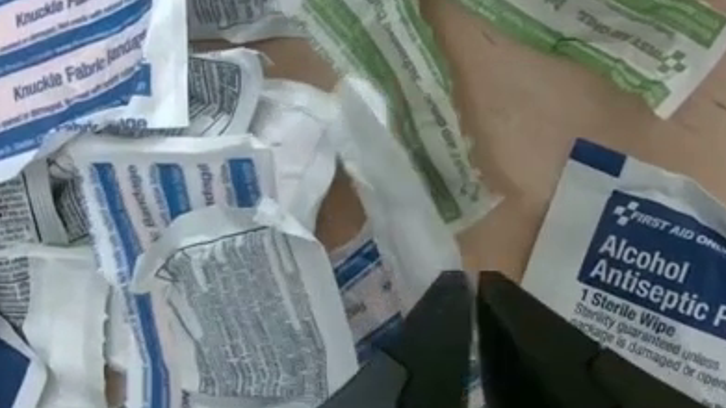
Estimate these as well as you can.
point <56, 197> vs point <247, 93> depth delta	3.0 centimetres
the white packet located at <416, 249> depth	12.1 centimetres
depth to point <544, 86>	11.2 centimetres
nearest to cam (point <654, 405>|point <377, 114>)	point <654, 405>
